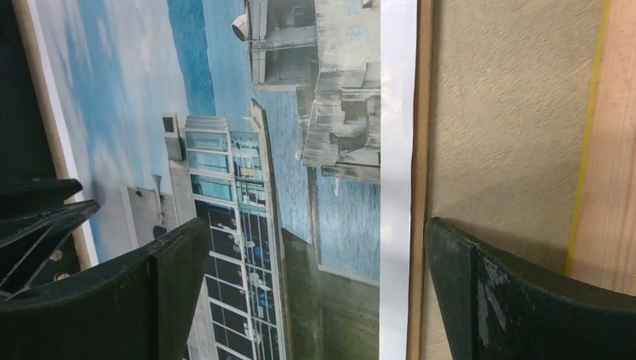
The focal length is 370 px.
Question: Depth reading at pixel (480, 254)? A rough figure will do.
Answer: 101 millimetres

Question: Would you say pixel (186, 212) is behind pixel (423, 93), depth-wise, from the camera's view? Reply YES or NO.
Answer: YES

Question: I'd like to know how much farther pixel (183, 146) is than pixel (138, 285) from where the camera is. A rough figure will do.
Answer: 121 millimetres

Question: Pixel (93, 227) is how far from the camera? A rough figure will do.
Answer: 309 millimetres

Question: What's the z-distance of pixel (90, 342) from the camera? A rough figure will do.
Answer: 73 millimetres

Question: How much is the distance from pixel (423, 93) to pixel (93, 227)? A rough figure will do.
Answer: 295 millimetres

